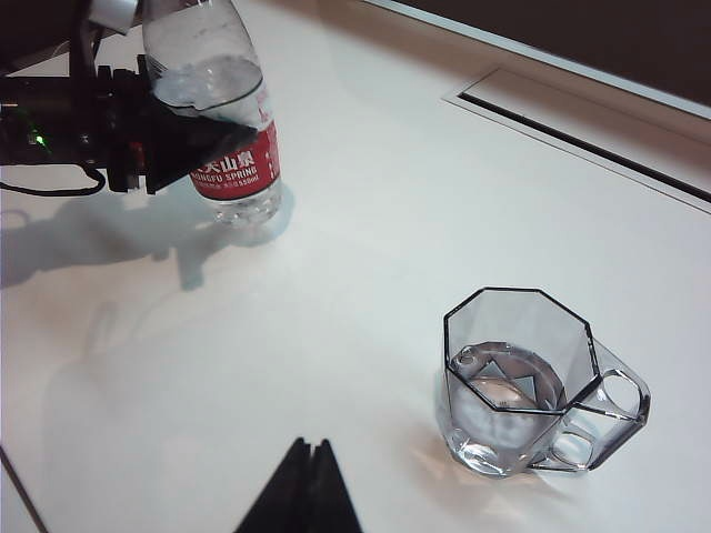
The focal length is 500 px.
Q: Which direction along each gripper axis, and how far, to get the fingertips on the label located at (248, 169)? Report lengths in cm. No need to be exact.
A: left: 8; down: 6; forward: 31
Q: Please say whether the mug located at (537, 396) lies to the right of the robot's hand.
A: Yes
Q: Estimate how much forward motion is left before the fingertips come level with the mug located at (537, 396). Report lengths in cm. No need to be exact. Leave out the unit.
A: 18
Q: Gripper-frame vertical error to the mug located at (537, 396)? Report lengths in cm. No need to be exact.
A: down: 17
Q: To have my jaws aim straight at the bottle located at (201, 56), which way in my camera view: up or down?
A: up
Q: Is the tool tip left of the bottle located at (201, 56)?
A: No
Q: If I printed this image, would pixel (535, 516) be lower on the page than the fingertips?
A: Yes
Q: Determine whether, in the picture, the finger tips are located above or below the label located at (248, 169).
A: Below
